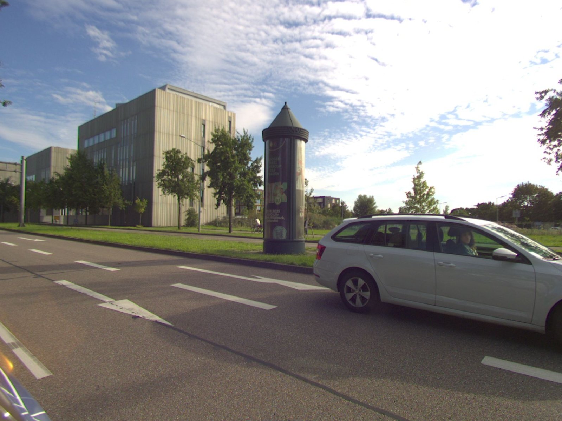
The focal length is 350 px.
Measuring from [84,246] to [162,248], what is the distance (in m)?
6.12

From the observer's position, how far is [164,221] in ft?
203

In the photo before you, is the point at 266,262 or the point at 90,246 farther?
the point at 90,246

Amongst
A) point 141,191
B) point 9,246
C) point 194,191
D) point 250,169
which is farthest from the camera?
point 141,191

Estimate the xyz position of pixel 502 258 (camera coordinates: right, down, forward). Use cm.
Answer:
(261, 56, 410)

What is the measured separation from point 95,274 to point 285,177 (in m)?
6.33

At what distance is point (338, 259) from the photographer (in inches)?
214

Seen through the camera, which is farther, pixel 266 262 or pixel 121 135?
pixel 121 135

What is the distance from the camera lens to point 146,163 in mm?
62294

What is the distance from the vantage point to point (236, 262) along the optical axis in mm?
10712

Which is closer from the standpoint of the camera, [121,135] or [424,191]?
[424,191]

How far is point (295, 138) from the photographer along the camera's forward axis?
12125mm

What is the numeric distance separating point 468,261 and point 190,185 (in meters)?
38.8

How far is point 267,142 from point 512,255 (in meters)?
9.62

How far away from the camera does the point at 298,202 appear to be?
1222cm

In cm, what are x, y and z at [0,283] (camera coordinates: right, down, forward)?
(-625, 158, 794)

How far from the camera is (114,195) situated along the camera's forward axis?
6431 cm

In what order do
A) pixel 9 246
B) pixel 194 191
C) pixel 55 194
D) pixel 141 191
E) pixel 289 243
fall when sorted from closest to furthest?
pixel 289 243 → pixel 9 246 → pixel 194 191 → pixel 141 191 → pixel 55 194

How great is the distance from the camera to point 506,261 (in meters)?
4.02

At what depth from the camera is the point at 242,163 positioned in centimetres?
3610

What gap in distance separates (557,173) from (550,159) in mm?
1820

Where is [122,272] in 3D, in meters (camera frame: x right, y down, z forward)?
(-4.24, 1.61, 9.44)

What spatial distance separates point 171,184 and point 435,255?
4013cm
